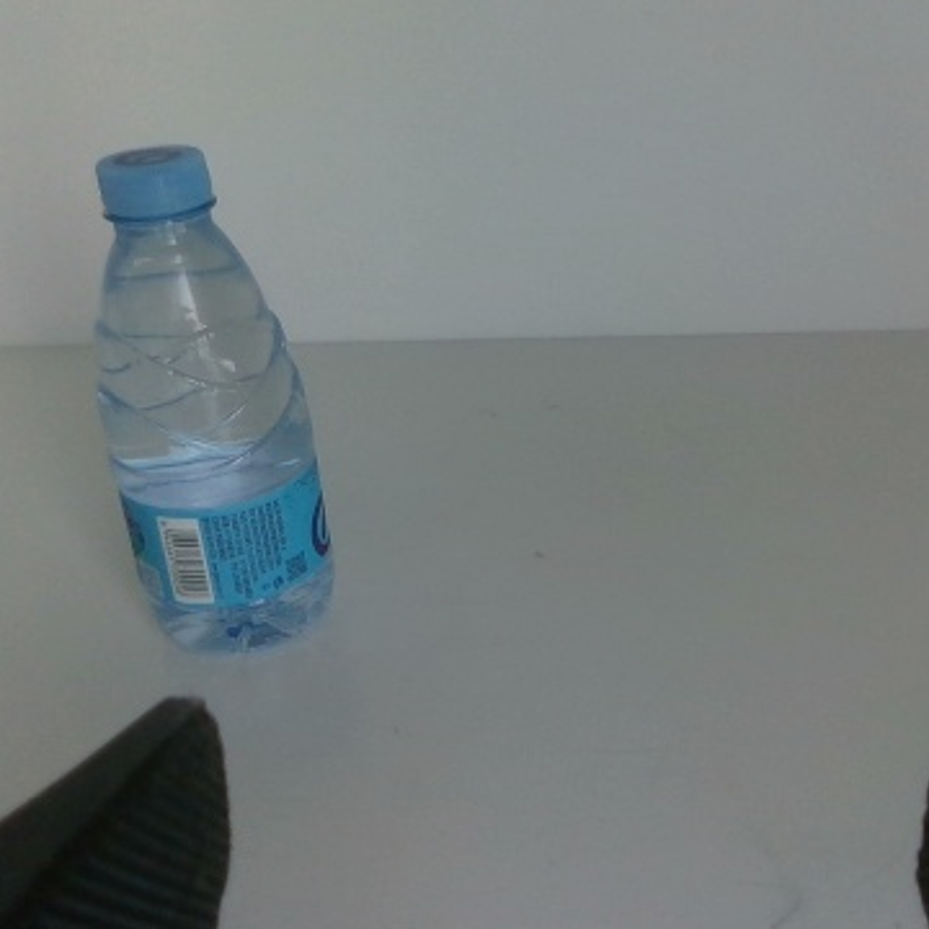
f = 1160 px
How is the bottle positioned relative to the camera? Give its x, y, z in millimeters, where the axes are x forward, y right, z up. 361, -93, 23
Please provide the camera-relative position of the printed label as an (x, y, z) triple in millimeters, using the convention x forward, y right, z up. 385, -90, -28
